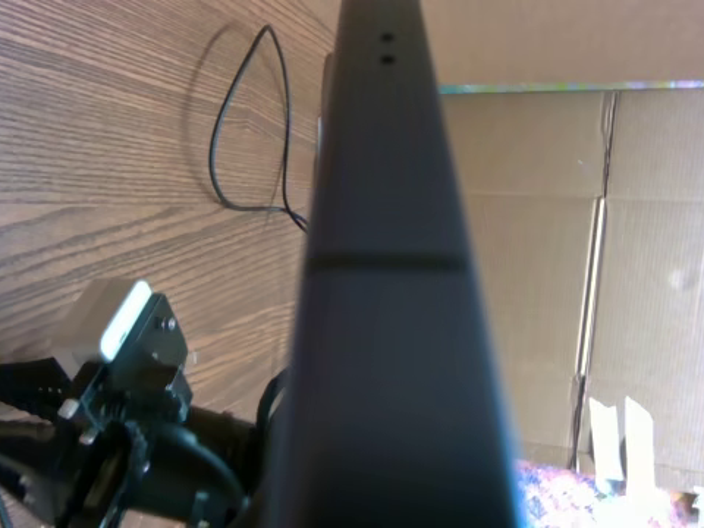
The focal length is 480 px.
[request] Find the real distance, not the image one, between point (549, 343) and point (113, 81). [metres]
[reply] The distance of point (549, 343) from point (113, 81) is about 0.973 m.
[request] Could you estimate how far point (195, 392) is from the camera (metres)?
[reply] In camera coordinates, point (195, 392) has a depth of 0.442 m.
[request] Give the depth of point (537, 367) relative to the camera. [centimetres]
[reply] Measured from the camera, point (537, 367) is 105.0 cm away.
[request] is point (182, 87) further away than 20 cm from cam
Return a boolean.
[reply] true
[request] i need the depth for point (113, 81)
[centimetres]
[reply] Along the camera's viewing axis, point (113, 81) is 32.7 cm out.
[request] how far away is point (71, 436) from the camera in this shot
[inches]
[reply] From the viewpoint of this photo, point (71, 436) is 8.1 in away.
